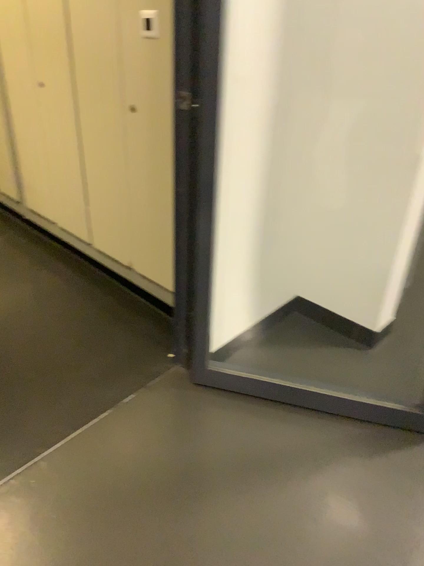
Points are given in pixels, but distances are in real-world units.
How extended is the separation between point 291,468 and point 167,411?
510 mm

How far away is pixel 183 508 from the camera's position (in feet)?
4.84

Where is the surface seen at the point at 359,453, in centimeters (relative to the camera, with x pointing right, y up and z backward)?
(53, -63, -168)

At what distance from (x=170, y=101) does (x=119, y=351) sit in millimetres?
1113

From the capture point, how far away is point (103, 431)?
1721 millimetres

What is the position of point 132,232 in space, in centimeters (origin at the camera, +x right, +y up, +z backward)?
(-37, 21, -221)

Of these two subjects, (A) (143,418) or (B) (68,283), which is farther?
(B) (68,283)

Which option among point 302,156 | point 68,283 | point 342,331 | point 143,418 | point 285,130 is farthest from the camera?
point 68,283

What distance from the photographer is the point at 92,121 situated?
83.4 inches

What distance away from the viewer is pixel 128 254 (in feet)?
7.57

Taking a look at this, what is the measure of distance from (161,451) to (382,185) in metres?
1.33

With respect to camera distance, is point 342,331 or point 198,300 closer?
point 198,300

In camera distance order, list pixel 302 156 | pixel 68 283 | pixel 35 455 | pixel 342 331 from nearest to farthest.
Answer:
pixel 35 455, pixel 302 156, pixel 342 331, pixel 68 283

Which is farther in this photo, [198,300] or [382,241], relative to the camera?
[382,241]

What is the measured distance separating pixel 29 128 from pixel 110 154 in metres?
0.77

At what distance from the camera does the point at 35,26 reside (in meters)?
2.20

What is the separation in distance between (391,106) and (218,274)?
91 centimetres

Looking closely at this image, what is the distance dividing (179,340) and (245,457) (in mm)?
551

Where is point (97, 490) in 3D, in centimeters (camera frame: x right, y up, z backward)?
(-37, -69, -152)

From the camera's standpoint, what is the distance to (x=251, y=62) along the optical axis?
62.6 inches

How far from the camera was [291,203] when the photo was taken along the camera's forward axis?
2.17 metres

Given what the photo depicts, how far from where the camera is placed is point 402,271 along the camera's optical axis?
8.22 feet

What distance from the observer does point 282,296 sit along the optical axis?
2.38 metres
